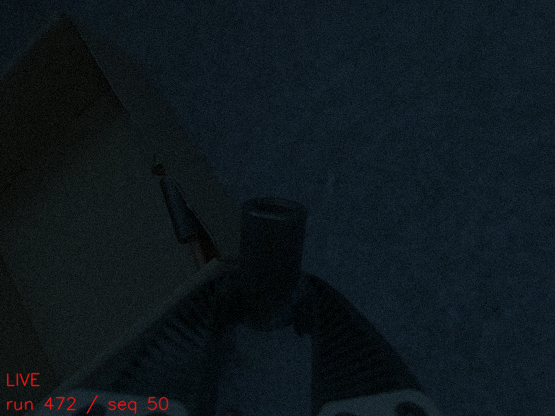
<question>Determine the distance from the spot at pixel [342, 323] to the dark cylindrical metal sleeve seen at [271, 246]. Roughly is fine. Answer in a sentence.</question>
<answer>The Euclidean distance from the spot at pixel [342, 323] to the dark cylindrical metal sleeve seen at [271, 246] measures 0.03 meters.</answer>
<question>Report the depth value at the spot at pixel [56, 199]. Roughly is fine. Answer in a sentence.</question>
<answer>From the lens, the spot at pixel [56, 199] is about 0.24 meters away.</answer>
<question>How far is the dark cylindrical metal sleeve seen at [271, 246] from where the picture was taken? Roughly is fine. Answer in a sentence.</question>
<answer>The dark cylindrical metal sleeve seen at [271, 246] appears at a camera distance of 0.11 meters.</answer>
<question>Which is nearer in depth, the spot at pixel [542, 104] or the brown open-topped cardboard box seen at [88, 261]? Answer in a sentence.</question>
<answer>Comparing the spot at pixel [542, 104] and the brown open-topped cardboard box seen at [88, 261], the smaller distance from the camera belongs to the spot at pixel [542, 104].</answer>
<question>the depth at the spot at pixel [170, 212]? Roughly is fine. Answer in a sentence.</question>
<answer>The depth at the spot at pixel [170, 212] is 0.20 meters.</answer>
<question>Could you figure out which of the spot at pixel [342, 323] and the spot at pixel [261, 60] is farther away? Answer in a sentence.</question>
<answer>Of the spot at pixel [342, 323] and the spot at pixel [261, 60], the one with the larger depth is the spot at pixel [261, 60].</answer>
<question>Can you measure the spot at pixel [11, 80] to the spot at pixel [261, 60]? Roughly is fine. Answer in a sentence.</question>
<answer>A string stretched from the spot at pixel [11, 80] to the spot at pixel [261, 60] would measure 0.13 meters.</answer>
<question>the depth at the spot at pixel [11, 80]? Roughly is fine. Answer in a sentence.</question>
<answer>From where the picture was taken, the spot at pixel [11, 80] is about 0.20 meters away.</answer>
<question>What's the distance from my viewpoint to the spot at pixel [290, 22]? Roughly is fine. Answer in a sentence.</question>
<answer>From where the picture was taken, the spot at pixel [290, 22] is about 0.20 meters away.</answer>
